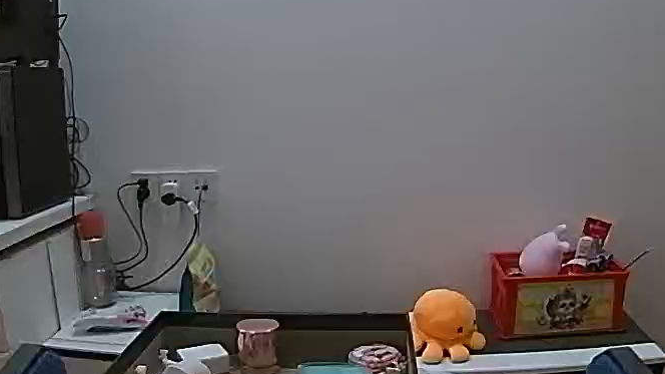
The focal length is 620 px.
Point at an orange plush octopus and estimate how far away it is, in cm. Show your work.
Position in the image: (442, 315)
Edge pixels: (432, 290), (456, 360)
Size in the image = sqrt((456 - 432)**2 + (360 - 290)**2) = 74 px
Actual size ~ 16.8 cm
Depth = focal length * actual size / size in the image = 620 * 16.8 / 74 = 140.8 cm
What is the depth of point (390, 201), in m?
1.60
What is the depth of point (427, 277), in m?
1.62
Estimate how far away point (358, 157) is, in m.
1.60
